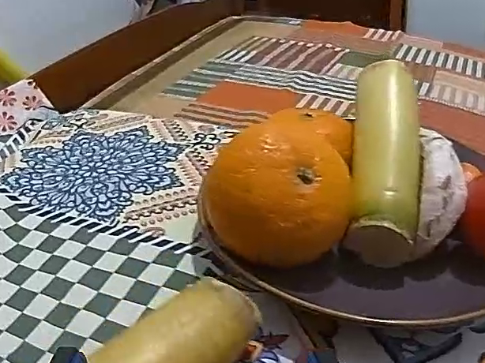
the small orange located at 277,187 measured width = 7 cm
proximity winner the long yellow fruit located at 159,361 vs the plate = the long yellow fruit
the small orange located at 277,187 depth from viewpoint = 20 cm
